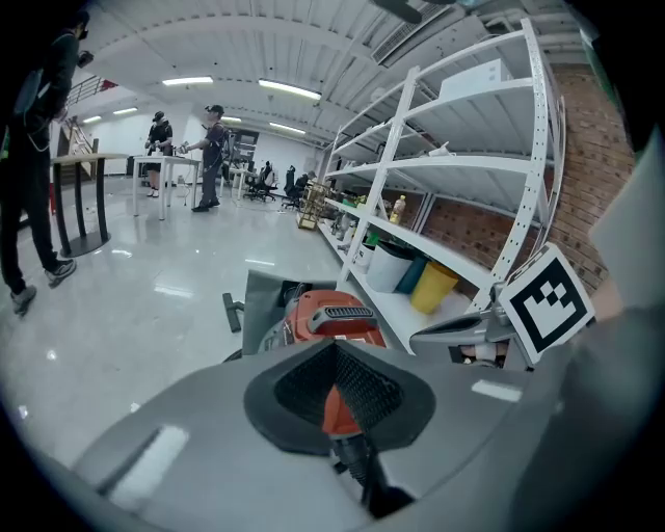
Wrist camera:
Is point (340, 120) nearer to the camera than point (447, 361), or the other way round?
point (447, 361)

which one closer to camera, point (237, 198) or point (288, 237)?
point (288, 237)

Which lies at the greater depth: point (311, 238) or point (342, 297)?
point (311, 238)

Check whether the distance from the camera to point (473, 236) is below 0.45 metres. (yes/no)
no

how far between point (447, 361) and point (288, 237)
2.08 metres

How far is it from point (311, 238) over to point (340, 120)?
3.99 metres

